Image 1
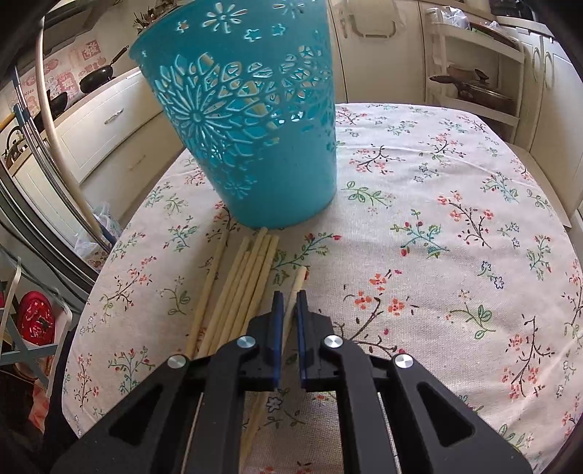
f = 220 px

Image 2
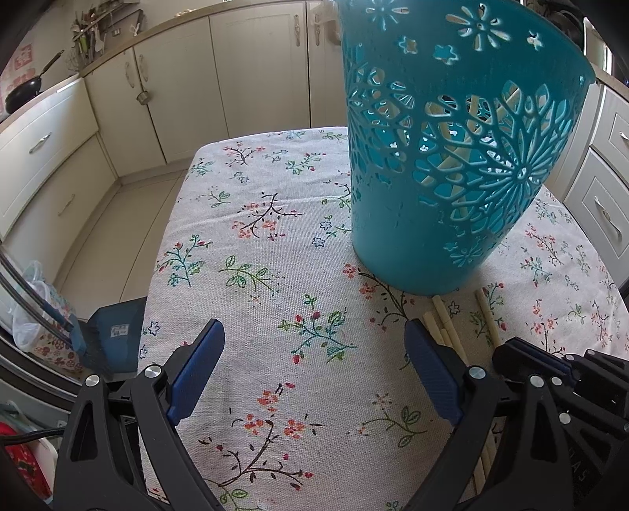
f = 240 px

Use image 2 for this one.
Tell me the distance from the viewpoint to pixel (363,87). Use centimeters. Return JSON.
{"estimate_cm": 7.6}
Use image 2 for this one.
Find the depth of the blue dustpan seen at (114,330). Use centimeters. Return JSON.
{"estimate_cm": 51.4}
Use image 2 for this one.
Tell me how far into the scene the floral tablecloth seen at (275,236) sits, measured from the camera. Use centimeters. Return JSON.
{"estimate_cm": 17.3}
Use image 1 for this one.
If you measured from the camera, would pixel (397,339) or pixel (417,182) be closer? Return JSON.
{"estimate": "pixel (397,339)"}
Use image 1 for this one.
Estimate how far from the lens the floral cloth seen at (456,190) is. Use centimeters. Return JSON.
{"estimate_cm": 15.2}
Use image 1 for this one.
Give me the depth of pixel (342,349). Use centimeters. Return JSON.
{"estimate_cm": 7.3}
